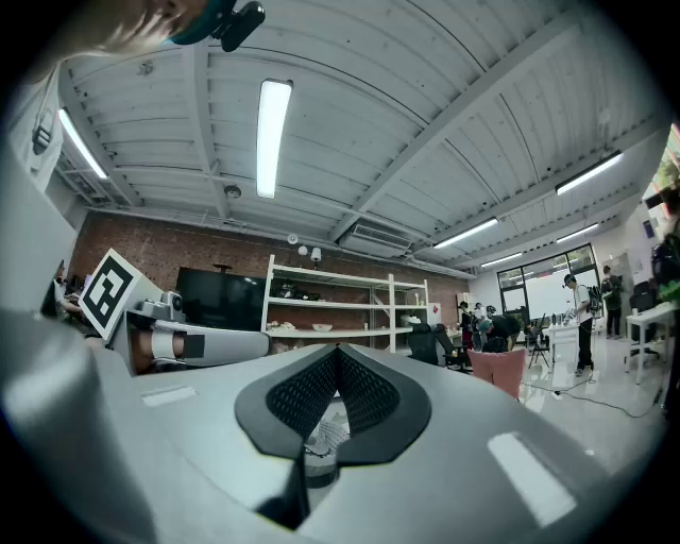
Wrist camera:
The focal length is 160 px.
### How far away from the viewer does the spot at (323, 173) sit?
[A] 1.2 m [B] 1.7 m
[B] 1.7 m

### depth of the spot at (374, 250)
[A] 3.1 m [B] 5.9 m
[A] 3.1 m

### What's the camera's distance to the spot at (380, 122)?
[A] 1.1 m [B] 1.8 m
[A] 1.1 m

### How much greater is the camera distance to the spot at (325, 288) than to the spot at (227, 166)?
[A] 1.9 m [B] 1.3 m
[B] 1.3 m

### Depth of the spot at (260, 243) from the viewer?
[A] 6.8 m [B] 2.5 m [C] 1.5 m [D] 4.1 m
[B] 2.5 m

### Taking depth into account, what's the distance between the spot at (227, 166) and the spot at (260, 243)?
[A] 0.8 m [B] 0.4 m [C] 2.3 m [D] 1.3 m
[D] 1.3 m

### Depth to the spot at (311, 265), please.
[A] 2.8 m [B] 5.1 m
[A] 2.8 m

